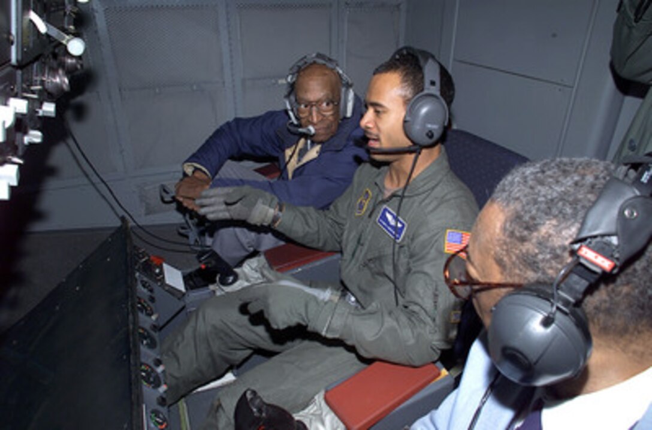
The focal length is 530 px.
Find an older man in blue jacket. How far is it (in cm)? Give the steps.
Pixel: (295, 150)
Edge pixels: (213, 240), (351, 88)
Size in the image = √((351 − 213)² + (240 − 88)²) = 205 px
Physical size ≈ 64.1 cm
Depth = focal length × physical size ÷ size in the image = 530 × 64.1 ÷ 205 = 165.7 cm
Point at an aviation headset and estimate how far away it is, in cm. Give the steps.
Pixel: (426, 102)
Edge pixels: (423, 50), (427, 145)
Size in the image = √((427 − 423)² + (145 − 50)²) = 95 px
Physical size ≈ 20.1 cm
Depth = focal length × physical size ÷ size in the image = 530 × 20.1 ÷ 95 = 112.1 cm
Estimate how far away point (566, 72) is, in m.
1.688
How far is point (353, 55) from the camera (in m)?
2.290
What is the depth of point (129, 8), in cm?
188.4
